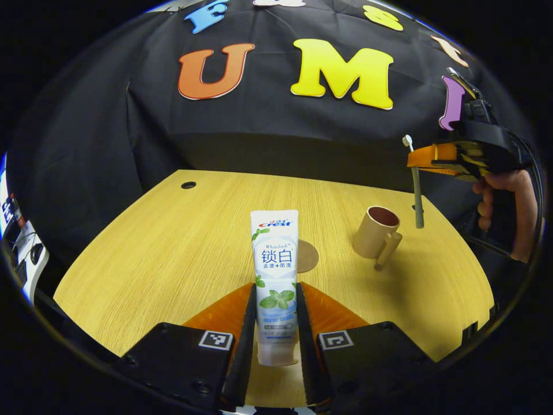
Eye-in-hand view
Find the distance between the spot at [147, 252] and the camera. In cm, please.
Approximately 29.8 cm.
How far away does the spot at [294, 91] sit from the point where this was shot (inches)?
Approximately 18.6 in.
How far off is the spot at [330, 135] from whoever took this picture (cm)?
Approximately 54.8 cm.
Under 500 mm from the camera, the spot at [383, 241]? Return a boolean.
True
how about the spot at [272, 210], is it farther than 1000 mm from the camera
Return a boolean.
False
